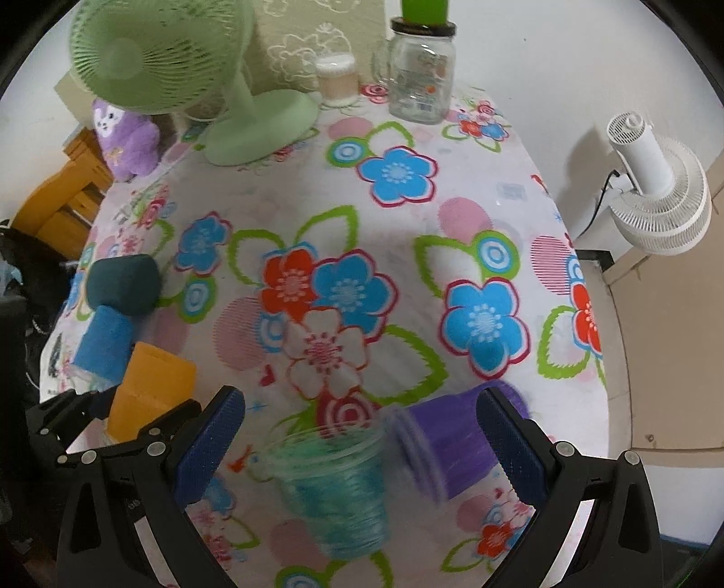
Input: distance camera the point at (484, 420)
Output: About 10.1 cm
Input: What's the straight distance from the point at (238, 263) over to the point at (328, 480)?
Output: About 20.7 cm
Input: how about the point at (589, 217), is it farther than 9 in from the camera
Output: Yes
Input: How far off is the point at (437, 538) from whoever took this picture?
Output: About 15.7 cm
